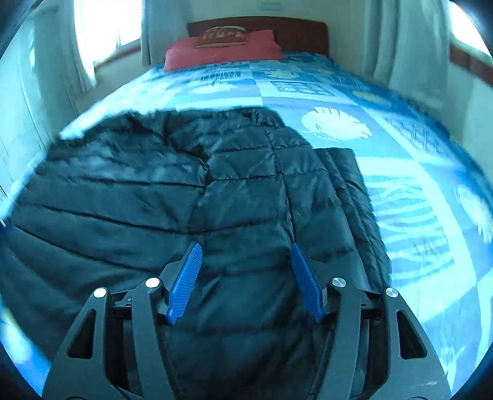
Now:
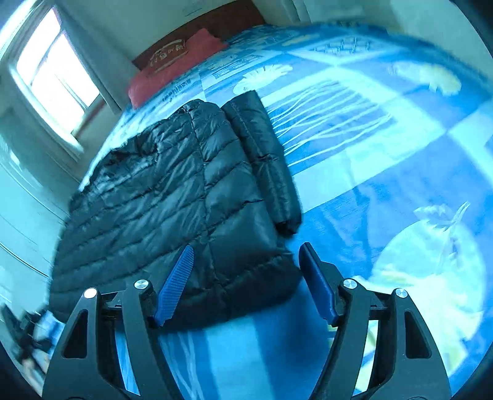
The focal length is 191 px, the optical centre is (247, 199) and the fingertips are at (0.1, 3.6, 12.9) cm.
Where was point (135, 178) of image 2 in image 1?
[156, 191]
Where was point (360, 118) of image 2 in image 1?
[435, 248]
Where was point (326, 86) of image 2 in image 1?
[412, 187]
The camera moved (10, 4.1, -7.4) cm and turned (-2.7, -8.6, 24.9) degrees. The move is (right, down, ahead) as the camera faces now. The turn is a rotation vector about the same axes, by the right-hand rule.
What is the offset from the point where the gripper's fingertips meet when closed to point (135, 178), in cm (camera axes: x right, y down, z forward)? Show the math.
In image 1: (156, 191)
Lens distortion: too large to triangulate
Depth by eye: about 21.7 cm
Right of the camera: about -14.5 cm
Down from the camera: about -2.7 cm
Offset = (right, down, depth) - fingertips = (-14.5, -2.7, 21.7) - (0.1, 3.6, 12.9) = (-14.6, -6.3, 8.8) cm
Between the fingers? no
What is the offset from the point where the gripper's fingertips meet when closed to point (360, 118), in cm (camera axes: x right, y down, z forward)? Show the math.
In image 1: (435, 248)
Lens distortion: too large to triangulate
Depth by eye: about 16.4 cm
Right of the camera: about 12.2 cm
Down from the camera: about -8.7 cm
Offset = (right, down, depth) - fingertips = (12.2, -8.7, 16.4) - (0.1, 3.6, 12.9) = (12.1, -12.3, 3.5) cm
Between the fingers? no
